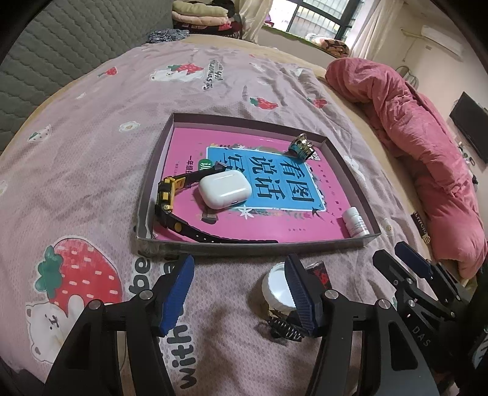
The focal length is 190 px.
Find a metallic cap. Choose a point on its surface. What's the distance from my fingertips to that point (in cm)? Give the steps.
Where the fingertips would meet: pixel (240, 258), depth ≈ 13.1 cm
Metallic cap: pixel (302, 147), depth ≈ 28.9 cm
Ahead = object depth - fingertip depth = 28.9 - 13.1 = 15.8 cm
Right of the fingertips ≈ 10.2 cm
Down from the fingertips ≈ -13.8 cm
Straight-line distance = sqrt(ahead^2 + right^2 + down^2) = sqrt(15.8^2 + 10.2^2 + (-13.8)^2) = 23.3 cm
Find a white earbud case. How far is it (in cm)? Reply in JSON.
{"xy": [225, 189], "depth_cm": 21.0}
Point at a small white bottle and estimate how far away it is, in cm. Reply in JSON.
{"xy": [355, 221], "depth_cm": 22.5}
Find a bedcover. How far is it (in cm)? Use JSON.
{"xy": [91, 128], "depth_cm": 23.4}
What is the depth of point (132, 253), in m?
0.16
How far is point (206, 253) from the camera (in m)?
0.17
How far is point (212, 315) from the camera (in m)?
0.16
